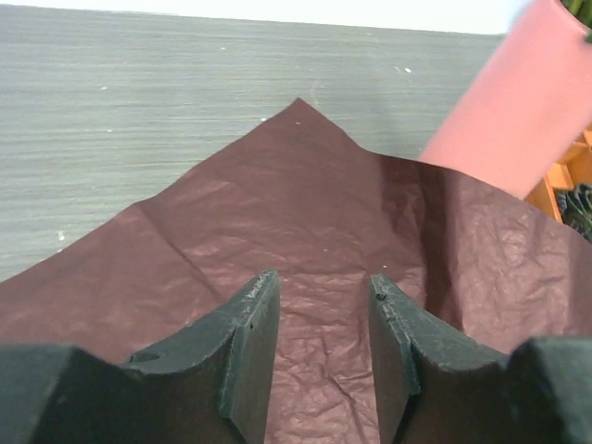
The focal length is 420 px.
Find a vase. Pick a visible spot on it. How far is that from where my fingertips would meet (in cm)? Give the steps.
Where the fingertips would meet: at (321, 283), depth ≈ 14.9 cm
Vase: at (551, 77), depth ≈ 30.3 cm
Forward = object depth − fingertip depth = 30.3 − 14.9 = 15.4 cm
Right of the fingertips ≈ 16.6 cm
Down from the fingertips ≈ -13.3 cm
Total distance = √(forward² + right² + down²) = √(15.4² + 16.6² + (-13.3)²) = 26.3 cm
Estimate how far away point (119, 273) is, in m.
0.401
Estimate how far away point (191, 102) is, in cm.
53.5
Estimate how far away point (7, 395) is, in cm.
3.1
